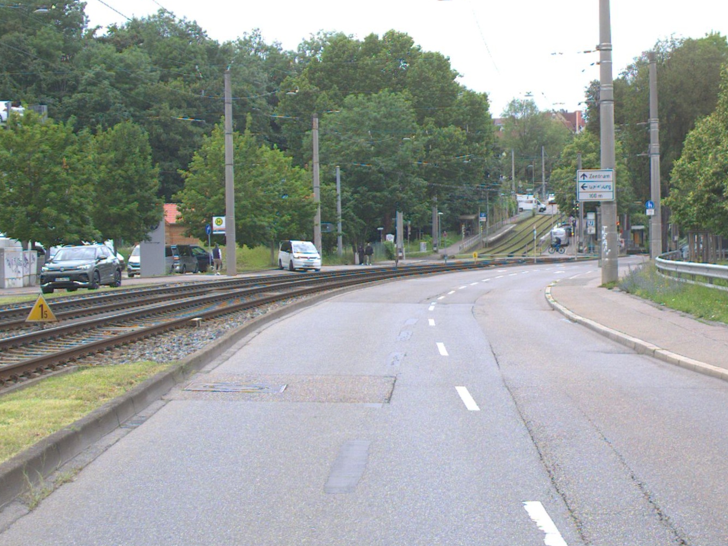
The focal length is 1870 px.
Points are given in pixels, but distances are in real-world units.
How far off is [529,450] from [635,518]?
3415mm

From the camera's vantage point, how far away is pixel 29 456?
12.0m

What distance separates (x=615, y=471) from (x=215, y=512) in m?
3.33

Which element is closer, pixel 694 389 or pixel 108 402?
pixel 108 402

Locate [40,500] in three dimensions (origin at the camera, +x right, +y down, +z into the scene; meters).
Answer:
(-1.92, 1.34, 11.11)

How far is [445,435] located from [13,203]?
59233 mm

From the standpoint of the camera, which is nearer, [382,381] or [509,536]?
[509,536]

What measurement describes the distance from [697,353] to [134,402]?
11797mm

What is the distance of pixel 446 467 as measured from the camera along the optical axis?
12952 millimetres

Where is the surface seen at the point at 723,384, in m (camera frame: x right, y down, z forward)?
(4.04, 1.24, 20.97)

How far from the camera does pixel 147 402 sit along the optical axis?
16.3 meters

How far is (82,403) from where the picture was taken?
52.1ft

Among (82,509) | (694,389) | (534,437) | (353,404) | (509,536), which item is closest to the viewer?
(509,536)

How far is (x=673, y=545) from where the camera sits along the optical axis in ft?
32.2

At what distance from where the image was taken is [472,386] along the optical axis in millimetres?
20415

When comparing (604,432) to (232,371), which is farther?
(232,371)

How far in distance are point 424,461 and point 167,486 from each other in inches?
88.4

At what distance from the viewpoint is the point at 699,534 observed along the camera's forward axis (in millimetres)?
10237

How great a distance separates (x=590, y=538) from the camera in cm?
1001

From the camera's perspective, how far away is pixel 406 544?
9639mm

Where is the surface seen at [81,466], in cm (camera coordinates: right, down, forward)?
(-192, 131, 1278)

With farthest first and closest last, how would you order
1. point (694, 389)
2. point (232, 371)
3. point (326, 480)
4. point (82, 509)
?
1. point (232, 371)
2. point (694, 389)
3. point (326, 480)
4. point (82, 509)

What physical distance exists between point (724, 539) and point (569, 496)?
177 centimetres
